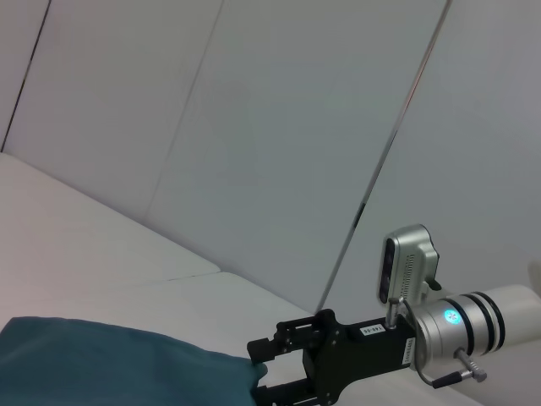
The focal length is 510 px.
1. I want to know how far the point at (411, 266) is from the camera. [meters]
0.468 meters.
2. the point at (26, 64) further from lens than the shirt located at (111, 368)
Yes.
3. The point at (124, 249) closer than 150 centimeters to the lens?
Yes.
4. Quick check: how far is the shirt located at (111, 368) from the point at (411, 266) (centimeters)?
28.1 centimeters.
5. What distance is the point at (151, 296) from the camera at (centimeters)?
66.0 centimeters.
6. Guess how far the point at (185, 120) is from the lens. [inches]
38.1 inches.
